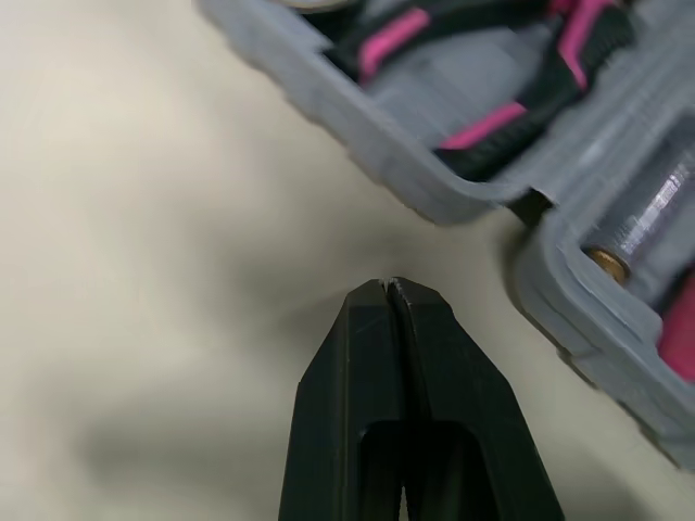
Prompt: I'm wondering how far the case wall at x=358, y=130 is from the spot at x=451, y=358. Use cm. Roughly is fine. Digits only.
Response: 6

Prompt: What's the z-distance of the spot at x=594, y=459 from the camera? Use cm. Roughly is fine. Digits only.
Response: 9

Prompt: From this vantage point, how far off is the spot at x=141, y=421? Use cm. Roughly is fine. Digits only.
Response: 8

